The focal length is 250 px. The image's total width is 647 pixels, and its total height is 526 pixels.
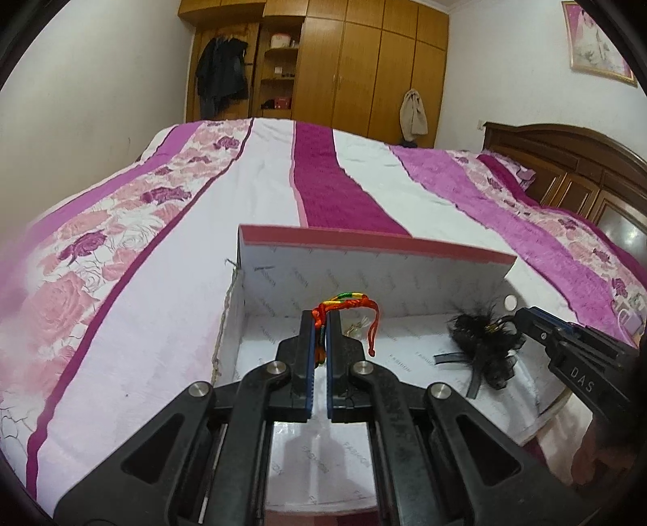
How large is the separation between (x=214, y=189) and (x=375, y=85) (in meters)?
2.370

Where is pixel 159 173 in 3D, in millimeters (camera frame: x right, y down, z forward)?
(-446, -234, 561)

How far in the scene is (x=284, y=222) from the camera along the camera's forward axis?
0.377 metres

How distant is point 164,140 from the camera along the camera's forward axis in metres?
0.849

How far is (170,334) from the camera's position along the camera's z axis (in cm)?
17.0

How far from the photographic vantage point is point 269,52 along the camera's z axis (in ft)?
6.728

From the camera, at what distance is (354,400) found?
0.064m

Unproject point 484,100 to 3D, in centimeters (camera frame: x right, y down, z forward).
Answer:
(144.9, -137.7, 148.5)

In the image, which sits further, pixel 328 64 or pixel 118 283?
pixel 328 64

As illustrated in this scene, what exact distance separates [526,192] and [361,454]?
5.161ft

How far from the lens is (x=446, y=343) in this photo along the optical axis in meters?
0.205

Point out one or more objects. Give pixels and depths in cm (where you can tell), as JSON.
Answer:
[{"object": "bed", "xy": [162, 283], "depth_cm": 21.7}, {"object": "red braided cord bracelet", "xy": [344, 304]}]

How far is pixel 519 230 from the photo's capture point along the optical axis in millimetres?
570

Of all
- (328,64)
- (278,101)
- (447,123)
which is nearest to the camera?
(328,64)

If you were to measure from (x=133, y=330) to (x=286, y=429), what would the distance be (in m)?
0.149

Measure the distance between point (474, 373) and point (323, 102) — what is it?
2542 millimetres

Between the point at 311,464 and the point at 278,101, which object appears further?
the point at 278,101

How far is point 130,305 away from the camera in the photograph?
181 millimetres
